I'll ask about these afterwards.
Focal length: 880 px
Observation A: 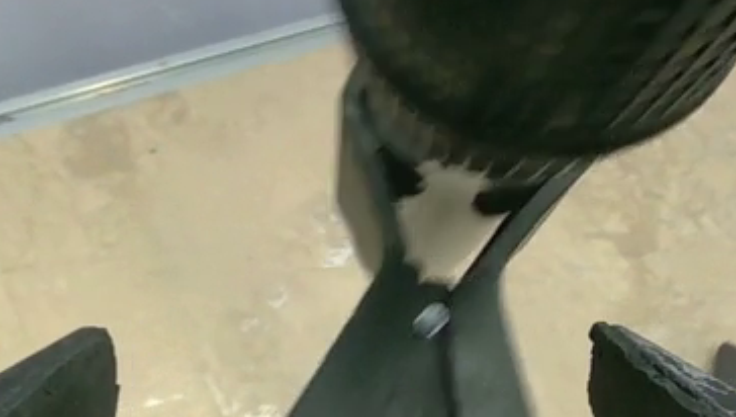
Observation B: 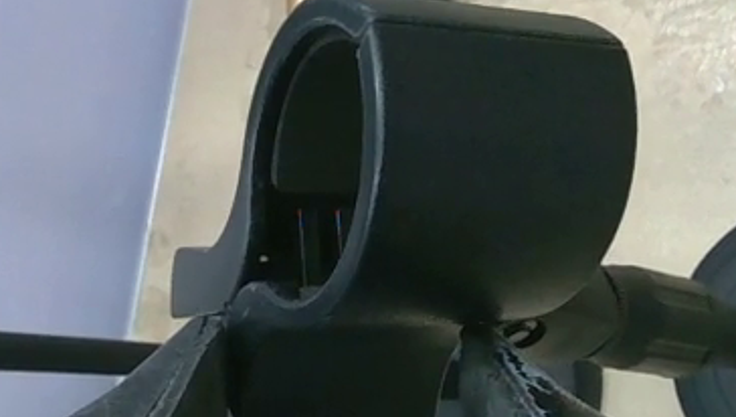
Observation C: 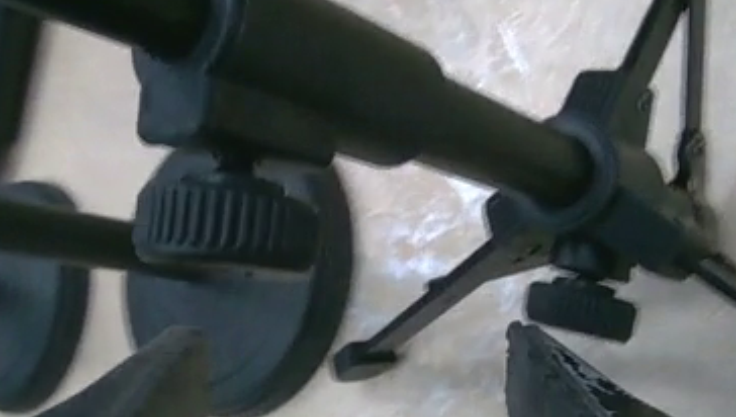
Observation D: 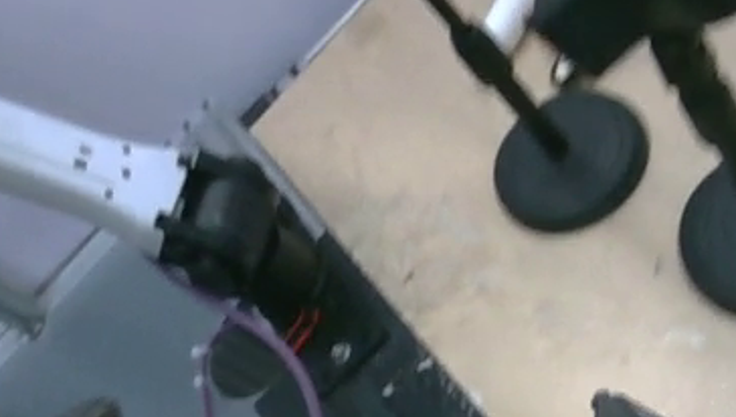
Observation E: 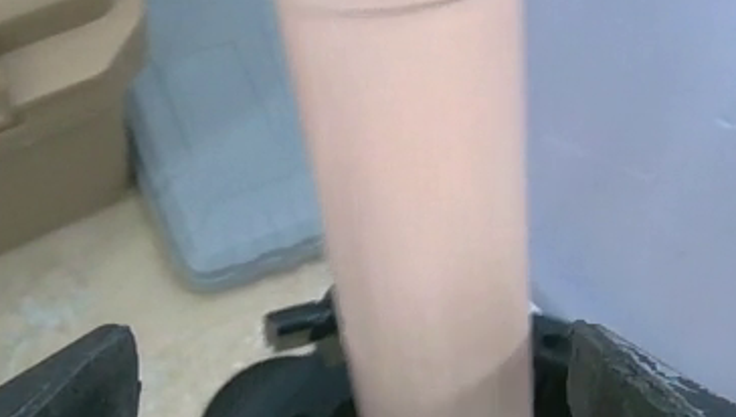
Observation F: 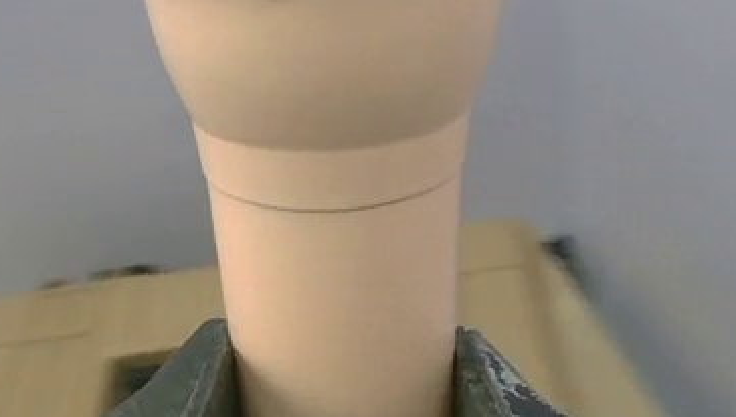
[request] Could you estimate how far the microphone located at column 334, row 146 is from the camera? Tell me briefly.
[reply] I'd say 9.5 centimeters.
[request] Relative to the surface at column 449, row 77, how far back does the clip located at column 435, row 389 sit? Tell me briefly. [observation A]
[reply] Roughly 3.2 centimeters.
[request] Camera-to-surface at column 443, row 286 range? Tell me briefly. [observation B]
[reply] Roughly 11.9 centimeters.
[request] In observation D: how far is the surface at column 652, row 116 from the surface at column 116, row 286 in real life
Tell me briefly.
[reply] 51.4 centimeters or so.
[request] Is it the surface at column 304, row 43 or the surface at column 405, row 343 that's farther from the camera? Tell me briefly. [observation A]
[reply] My answer is the surface at column 304, row 43.
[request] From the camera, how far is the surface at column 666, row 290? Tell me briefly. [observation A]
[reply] 51.3 centimeters or so.
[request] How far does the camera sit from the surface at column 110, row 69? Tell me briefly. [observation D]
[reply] It's 86.4 centimeters away.
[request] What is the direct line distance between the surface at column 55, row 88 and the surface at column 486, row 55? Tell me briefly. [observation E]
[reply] Roughly 26.4 centimeters.
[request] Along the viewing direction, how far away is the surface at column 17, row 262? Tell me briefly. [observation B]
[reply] Around 64.5 centimeters.
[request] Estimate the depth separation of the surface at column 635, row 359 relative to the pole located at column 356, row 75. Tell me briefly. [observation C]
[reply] 10.7 centimeters, approximately.
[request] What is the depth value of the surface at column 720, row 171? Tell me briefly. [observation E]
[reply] Looks like 41.6 centimeters.
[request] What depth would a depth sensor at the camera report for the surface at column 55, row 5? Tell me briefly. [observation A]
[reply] Somewhere near 56.1 centimeters.
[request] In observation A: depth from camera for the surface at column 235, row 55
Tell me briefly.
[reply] About 61.1 centimeters.
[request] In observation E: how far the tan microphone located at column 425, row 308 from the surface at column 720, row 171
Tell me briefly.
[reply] Looks like 32.3 centimeters.
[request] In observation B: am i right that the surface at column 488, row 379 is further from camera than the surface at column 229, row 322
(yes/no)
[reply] No
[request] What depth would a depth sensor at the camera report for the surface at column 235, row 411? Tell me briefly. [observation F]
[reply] Approximately 12.2 centimeters.
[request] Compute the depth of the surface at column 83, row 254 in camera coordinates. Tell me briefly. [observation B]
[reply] About 68.0 centimeters.
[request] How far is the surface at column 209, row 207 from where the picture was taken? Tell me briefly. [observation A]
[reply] Roughly 51.6 centimeters from the viewpoint.
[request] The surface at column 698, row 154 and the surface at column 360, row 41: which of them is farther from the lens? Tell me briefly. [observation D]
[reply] The surface at column 360, row 41 is farther.
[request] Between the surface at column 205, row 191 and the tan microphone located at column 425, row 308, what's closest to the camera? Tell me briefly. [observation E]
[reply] The tan microphone located at column 425, row 308 is closest.
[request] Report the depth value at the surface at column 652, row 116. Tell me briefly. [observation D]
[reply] Close to 58.4 centimeters.
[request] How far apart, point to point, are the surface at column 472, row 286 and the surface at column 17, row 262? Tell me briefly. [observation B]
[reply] Looks like 59.3 centimeters.
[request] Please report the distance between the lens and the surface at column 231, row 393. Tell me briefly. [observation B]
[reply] Approximately 13.2 centimeters.
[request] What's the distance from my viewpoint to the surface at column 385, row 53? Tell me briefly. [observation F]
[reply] Approximately 8.8 centimeters.
